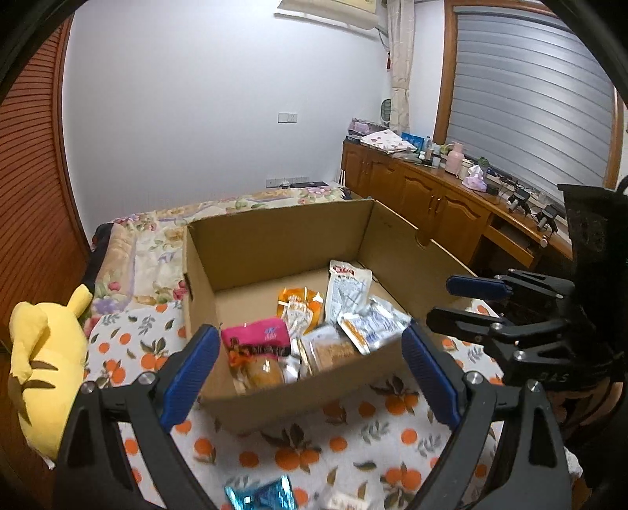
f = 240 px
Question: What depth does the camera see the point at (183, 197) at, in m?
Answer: ~1.790 m

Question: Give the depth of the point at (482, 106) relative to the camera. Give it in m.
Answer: ~1.194 m

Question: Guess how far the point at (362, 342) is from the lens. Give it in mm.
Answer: ~276 mm

